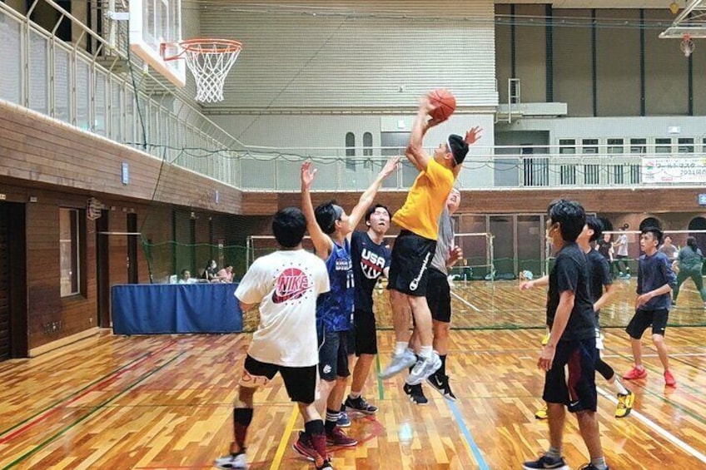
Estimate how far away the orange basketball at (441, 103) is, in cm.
470.3
